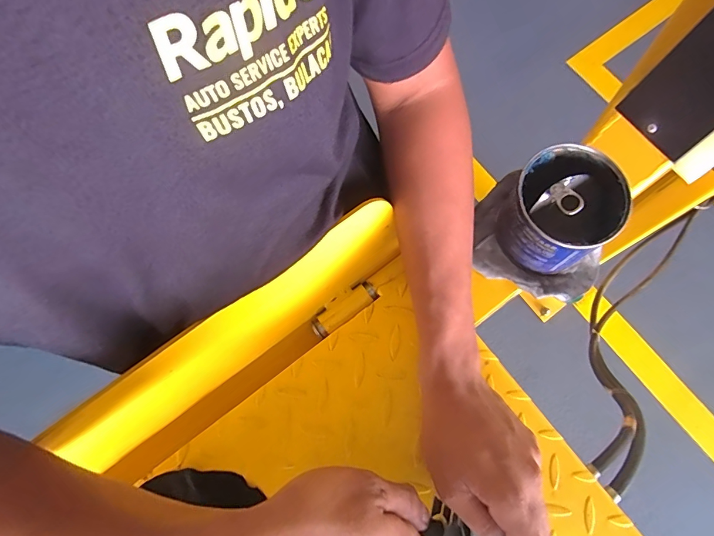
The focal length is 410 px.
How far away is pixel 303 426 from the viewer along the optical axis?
0.379 meters

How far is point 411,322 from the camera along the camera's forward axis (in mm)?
390

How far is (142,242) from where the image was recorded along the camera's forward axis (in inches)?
9.33

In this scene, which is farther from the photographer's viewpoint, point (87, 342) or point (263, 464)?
point (263, 464)

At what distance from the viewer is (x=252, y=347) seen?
404mm

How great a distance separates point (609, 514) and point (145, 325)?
39.4cm

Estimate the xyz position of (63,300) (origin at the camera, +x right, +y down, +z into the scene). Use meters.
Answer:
(-0.151, 0.017, 0.233)

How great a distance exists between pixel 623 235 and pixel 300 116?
79.6cm

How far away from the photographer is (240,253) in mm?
290

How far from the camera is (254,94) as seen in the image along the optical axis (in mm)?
206

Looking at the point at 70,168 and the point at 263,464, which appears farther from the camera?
the point at 263,464

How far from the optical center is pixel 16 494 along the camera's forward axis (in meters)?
0.268

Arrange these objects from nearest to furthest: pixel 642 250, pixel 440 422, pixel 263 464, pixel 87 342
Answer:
pixel 87 342 → pixel 440 422 → pixel 263 464 → pixel 642 250

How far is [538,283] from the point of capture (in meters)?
0.409

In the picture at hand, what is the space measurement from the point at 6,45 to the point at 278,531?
0.247 metres

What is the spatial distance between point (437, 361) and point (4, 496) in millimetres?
284

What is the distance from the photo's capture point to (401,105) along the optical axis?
1.089ft

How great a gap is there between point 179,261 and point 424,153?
0.635 feet

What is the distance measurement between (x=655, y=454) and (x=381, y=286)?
1458 mm

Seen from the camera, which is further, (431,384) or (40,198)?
(431,384)

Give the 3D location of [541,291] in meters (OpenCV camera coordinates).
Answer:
(0.190, 0.025, 0.406)

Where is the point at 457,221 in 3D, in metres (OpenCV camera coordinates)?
(0.084, -0.038, 0.332)

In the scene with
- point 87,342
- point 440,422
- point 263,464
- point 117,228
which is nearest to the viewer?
point 117,228
